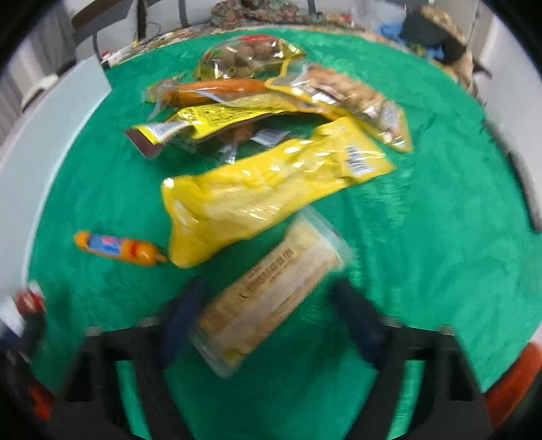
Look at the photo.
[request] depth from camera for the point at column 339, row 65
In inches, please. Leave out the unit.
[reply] 9.0
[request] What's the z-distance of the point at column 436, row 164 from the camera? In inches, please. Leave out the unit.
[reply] 5.9
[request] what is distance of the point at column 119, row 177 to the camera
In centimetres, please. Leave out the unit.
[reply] 15.6
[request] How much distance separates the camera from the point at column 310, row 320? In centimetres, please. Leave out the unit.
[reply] 10.7
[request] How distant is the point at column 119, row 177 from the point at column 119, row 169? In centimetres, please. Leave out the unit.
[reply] 1.2
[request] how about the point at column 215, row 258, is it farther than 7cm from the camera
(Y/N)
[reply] Y.
